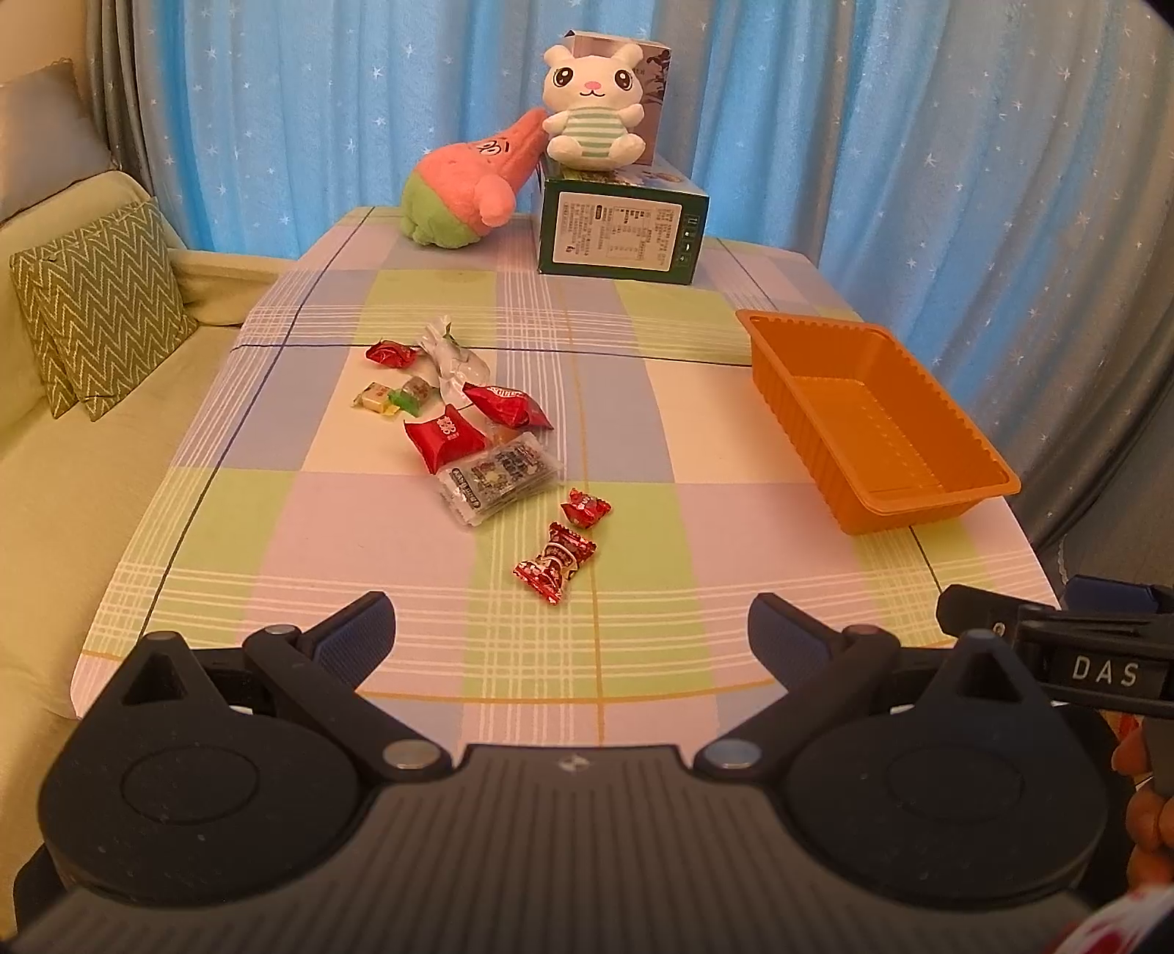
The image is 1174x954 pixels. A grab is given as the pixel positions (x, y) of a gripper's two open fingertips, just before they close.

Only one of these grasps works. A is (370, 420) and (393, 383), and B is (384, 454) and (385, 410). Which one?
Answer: A

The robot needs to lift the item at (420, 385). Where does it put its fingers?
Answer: [[348, 397], [445, 399]]

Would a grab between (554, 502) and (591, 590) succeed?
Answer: No

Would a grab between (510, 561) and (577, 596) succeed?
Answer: Yes

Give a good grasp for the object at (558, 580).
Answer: [[524, 546], [591, 589]]

